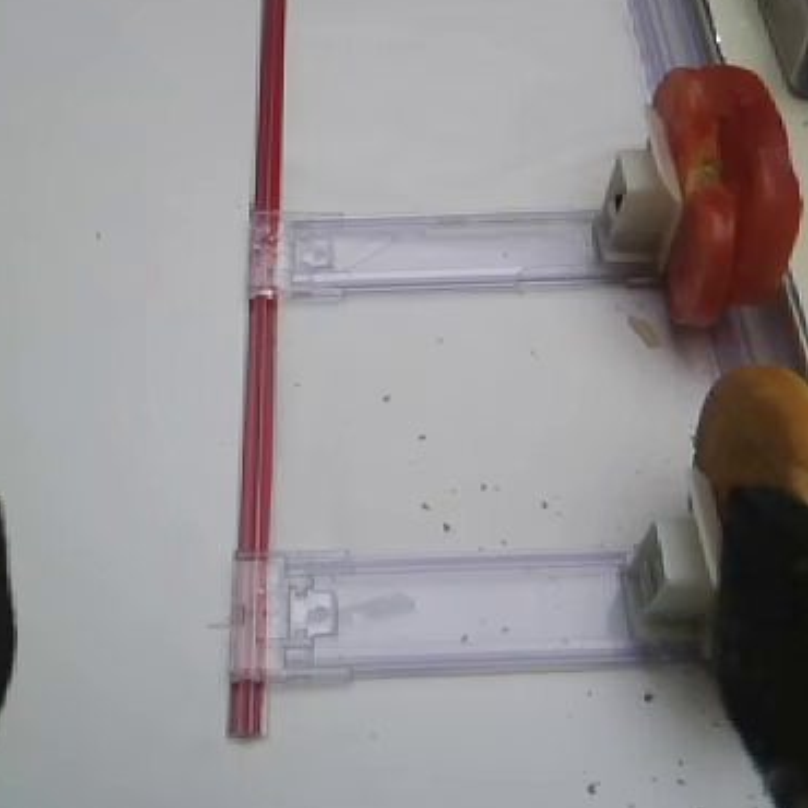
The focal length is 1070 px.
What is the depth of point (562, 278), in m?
0.40
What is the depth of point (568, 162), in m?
0.43
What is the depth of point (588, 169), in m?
0.43
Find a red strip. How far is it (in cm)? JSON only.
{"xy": [256, 466], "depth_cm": 36.0}
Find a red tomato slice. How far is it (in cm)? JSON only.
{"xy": [702, 247], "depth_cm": 34.2}
